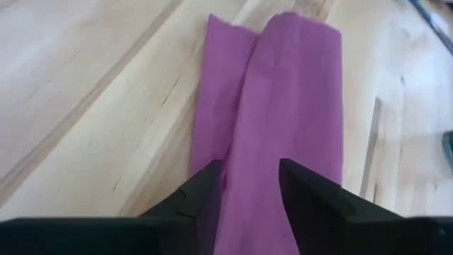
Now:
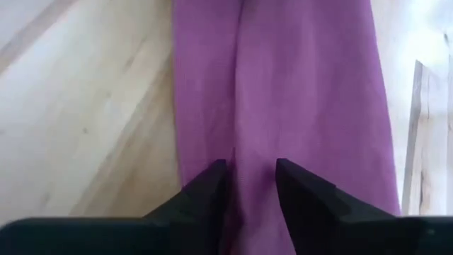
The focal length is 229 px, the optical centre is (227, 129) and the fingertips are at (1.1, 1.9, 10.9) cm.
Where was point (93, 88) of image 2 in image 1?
[143, 116]
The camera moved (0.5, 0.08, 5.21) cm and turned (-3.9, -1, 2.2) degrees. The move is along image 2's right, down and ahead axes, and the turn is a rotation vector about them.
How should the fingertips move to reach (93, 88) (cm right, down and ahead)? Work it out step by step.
Same point in image 1: (143, 116)
Lens distortion: small
Without the rotation = (143, 116) rotated by (3.9, 1, -2.2) degrees = (146, 104)
Disparity in x = 146 - 93 = 53 px
Pixels from centre = 146 - 227 = -81 px
Depth = (focal length * move right - pixels from centre * move ahead) / disparity = (229 * 0.5 - (-81) * 5.21) / 53 = (114.5 - (-422.01)) / 53 = 536.51 / 53 = 10.1 cm
Right of the camera = (x - centre x) * depth / focal length = (93 - 227) * 10.1 / 229 = -5.9 cm
Down from the camera = (y - centre y) * depth / focal length = (88 - 129) * 10.1 / 229 = -1.8 cm
From the fingertips = (right, down, depth) - fingertips = (-5.9, -1.8, 10.1) - (1.1, 1.9, 10.9) = (-7.0, -3.7, -0.8) cm
Between the fingers? no
